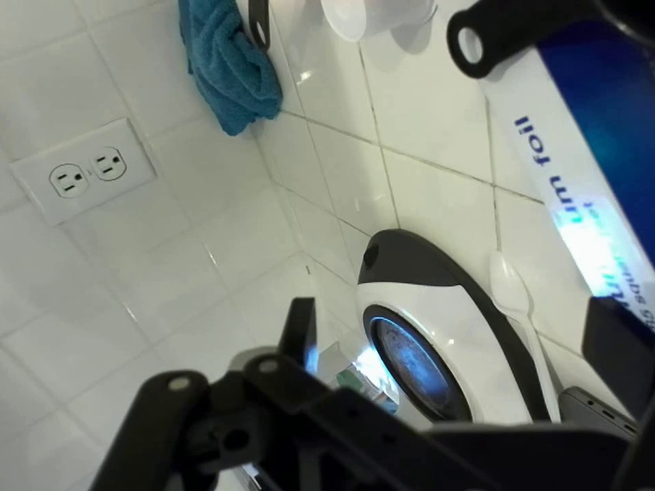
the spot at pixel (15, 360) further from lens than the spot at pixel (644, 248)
Yep.
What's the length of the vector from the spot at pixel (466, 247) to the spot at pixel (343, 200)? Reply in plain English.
Close to 0.170 m.
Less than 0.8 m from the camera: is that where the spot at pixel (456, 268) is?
Yep.
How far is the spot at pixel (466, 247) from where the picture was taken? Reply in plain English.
I'd say 0.370 m.
